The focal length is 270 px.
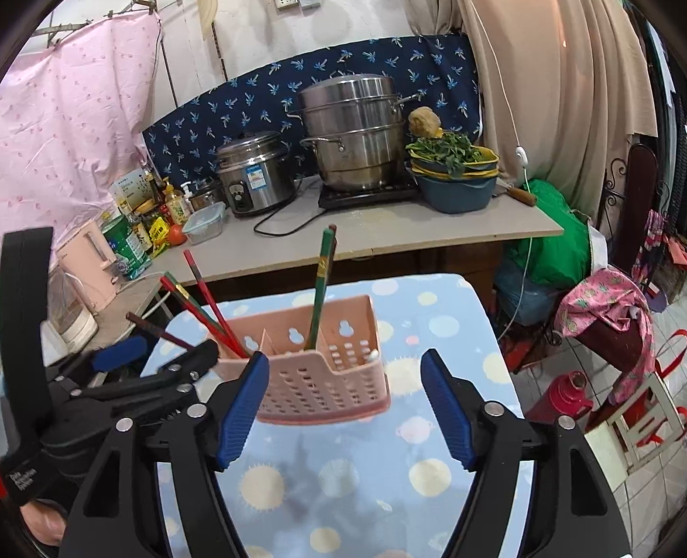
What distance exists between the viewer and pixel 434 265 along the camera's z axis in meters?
0.747

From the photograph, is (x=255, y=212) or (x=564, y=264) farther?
(x=255, y=212)

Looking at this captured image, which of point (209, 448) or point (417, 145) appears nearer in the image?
point (209, 448)

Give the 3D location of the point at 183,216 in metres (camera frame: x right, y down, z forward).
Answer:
(-0.653, -0.262, 0.948)

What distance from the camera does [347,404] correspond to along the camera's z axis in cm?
29.2

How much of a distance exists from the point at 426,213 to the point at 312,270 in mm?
323

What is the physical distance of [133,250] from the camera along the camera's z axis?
0.708 metres

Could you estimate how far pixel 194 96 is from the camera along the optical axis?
2.915 ft

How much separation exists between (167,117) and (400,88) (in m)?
0.993

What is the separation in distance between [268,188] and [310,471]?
787mm

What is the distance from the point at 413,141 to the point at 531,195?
1.304 ft

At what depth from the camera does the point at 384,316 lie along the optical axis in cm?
44.6

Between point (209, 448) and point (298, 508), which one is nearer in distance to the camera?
point (209, 448)

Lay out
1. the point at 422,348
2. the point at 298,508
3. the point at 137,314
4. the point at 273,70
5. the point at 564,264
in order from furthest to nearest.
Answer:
the point at 273,70 > the point at 564,264 > the point at 137,314 > the point at 422,348 > the point at 298,508

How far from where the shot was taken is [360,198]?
71.7cm

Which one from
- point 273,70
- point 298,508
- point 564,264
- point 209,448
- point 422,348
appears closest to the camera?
point 209,448

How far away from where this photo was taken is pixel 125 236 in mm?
669

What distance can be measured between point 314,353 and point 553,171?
122.0 cm

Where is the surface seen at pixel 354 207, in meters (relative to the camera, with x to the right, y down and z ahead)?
(0.031, -0.205, 0.751)

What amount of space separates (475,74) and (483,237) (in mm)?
701

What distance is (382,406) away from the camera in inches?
12.23

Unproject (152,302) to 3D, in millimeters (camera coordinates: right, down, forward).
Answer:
(-551, 62, 635)

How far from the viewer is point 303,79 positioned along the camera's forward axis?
0.802 m
